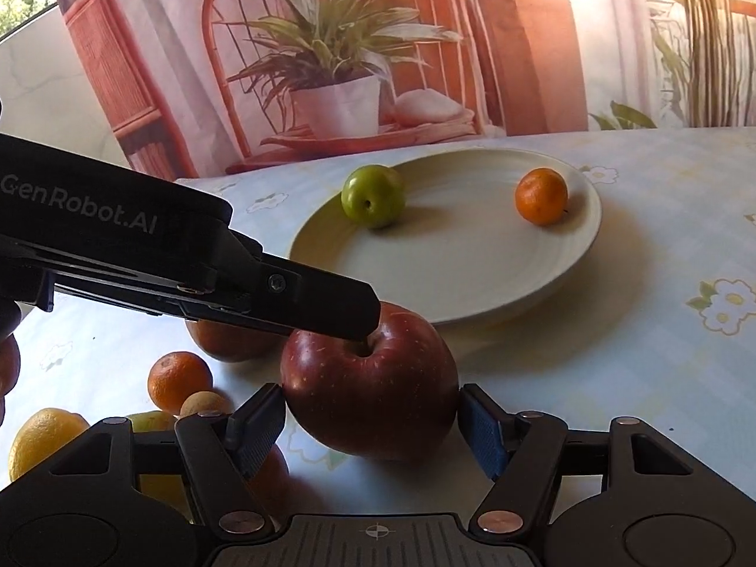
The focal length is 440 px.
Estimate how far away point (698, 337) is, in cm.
16.4
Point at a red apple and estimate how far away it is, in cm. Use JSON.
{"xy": [380, 398], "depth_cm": 11.7}
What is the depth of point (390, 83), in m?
0.521
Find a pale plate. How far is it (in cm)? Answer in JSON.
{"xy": [458, 254], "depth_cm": 26.4}
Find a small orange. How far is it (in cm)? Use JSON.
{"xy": [540, 196], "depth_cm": 24.4}
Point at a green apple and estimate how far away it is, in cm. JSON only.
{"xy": [374, 191], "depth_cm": 29.1}
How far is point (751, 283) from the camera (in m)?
0.172
